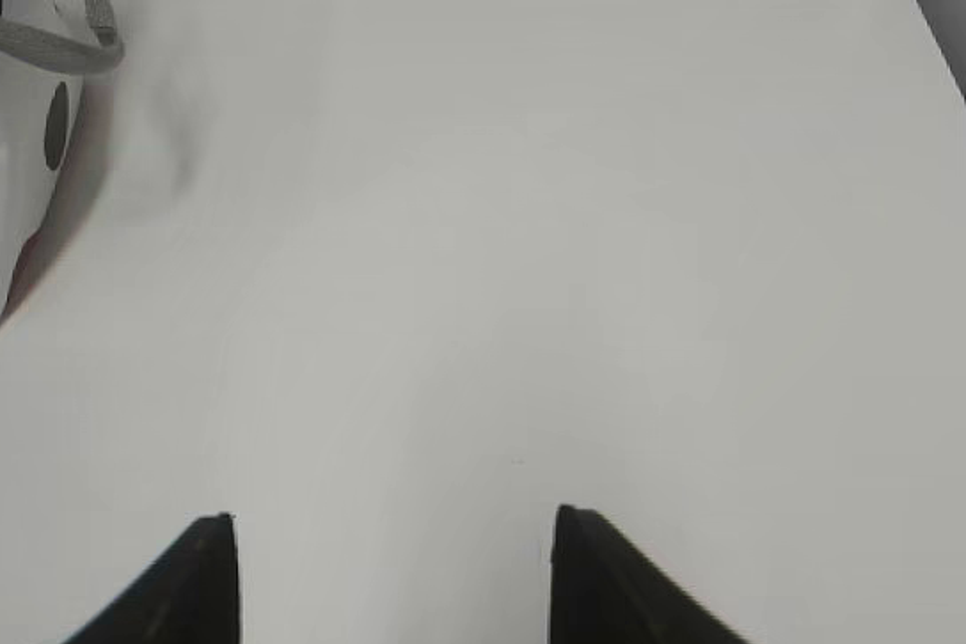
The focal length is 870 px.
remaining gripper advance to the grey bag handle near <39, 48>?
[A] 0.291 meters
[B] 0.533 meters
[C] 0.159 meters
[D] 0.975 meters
A
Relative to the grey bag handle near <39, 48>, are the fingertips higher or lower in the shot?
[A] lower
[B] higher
A
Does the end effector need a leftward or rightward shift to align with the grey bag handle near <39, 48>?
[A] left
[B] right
A
